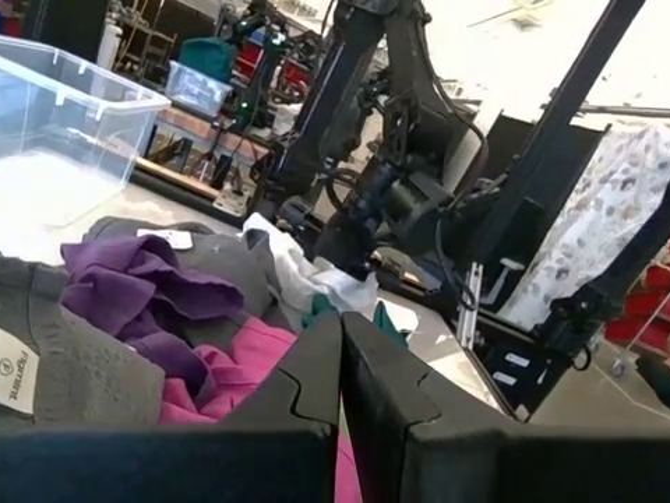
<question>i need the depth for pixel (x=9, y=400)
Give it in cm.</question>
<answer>15.5 centimeters</answer>
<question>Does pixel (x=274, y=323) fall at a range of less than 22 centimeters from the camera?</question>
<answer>no</answer>
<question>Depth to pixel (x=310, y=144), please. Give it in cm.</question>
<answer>69.5 centimeters</answer>
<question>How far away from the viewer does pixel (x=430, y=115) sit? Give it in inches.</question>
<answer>20.2 inches</answer>
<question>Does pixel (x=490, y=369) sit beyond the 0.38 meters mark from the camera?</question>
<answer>yes</answer>
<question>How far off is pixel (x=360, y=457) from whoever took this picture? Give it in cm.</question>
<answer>8.5 centimeters</answer>
